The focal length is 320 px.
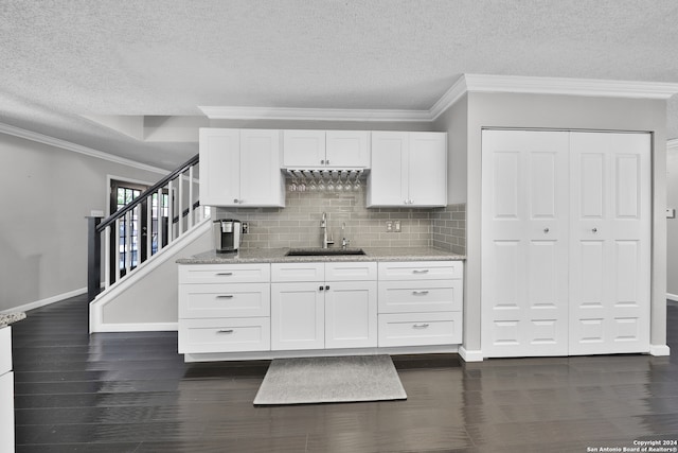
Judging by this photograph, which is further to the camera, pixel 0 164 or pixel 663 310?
pixel 0 164

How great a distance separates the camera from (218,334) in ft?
9.03

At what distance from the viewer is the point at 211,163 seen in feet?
10.3

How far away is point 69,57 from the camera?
93.6 inches

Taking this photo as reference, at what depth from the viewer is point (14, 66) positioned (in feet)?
8.20

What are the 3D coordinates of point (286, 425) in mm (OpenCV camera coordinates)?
(-320, 1215, 1958)

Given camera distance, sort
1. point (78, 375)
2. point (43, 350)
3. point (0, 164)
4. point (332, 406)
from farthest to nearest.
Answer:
point (0, 164)
point (43, 350)
point (78, 375)
point (332, 406)

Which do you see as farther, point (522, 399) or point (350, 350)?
point (350, 350)

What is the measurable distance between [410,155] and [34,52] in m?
3.07

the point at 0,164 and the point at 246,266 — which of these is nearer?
the point at 246,266

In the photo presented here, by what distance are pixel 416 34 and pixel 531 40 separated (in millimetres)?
795

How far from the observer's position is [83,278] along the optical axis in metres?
5.27

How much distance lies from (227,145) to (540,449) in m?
3.27

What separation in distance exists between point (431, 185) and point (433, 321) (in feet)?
4.30

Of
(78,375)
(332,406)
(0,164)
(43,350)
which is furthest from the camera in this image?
(0,164)

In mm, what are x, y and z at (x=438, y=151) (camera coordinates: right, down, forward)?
(984, -747, 3189)

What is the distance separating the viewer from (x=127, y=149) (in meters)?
5.30

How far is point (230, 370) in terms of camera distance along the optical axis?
2662 mm

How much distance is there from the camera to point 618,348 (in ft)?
9.52

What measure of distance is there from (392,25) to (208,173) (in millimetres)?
2097

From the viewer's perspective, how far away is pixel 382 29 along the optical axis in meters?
2.03

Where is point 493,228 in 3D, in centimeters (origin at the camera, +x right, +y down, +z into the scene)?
(136, 2, 284)

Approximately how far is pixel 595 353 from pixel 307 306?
8.62ft
